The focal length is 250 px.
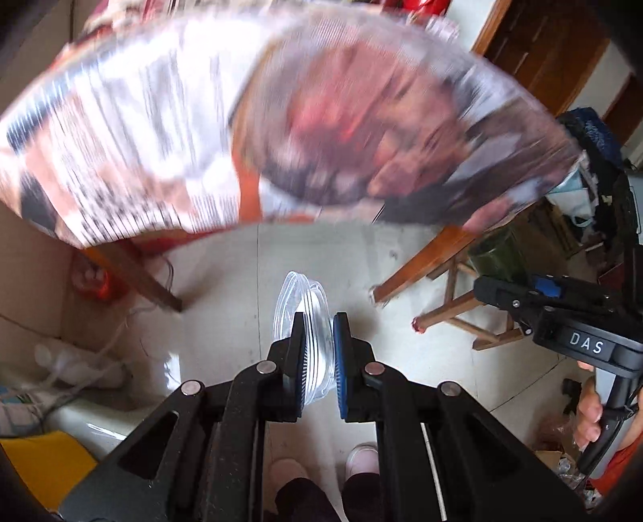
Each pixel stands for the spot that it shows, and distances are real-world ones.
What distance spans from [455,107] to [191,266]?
821mm

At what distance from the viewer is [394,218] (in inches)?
10.86

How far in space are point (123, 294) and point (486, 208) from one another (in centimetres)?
96.7

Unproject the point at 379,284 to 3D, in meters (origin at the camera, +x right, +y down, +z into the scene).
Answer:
(0.203, 0.089, 0.845)

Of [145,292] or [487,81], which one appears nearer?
[487,81]

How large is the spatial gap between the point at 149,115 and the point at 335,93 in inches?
4.95

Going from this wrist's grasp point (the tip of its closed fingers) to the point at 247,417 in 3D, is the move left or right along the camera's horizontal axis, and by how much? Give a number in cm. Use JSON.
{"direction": "left", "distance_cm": 1.8}

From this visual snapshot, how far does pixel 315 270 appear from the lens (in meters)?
0.824

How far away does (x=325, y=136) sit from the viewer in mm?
163

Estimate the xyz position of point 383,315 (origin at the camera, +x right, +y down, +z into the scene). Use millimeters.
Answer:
(206, 187, 797)

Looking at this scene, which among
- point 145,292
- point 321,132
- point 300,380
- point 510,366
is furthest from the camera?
point 510,366

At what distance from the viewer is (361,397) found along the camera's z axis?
0.066 metres

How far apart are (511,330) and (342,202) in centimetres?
80.0

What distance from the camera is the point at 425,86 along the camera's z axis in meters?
0.124

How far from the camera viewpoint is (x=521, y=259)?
0.148m

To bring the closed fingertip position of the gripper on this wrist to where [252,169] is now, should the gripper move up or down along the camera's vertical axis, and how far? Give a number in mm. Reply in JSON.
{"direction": "up", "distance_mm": 106}

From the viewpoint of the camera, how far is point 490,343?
703mm

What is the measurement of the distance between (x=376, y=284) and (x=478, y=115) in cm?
73.2

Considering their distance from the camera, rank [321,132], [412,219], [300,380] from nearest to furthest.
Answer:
[300,380] < [321,132] < [412,219]

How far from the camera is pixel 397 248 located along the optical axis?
3.040ft

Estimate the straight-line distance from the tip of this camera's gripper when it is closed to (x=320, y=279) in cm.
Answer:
68.3

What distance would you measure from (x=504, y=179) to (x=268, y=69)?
0.267 meters

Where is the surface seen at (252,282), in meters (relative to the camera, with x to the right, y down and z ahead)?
(-0.222, 0.073, 0.765)

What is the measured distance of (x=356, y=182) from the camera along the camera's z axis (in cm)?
21.2

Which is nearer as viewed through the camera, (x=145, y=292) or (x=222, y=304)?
(x=145, y=292)

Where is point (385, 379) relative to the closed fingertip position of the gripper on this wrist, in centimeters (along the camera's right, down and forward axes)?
(1.9, 0.2, -6.4)

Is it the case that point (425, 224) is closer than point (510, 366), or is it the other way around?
point (425, 224)
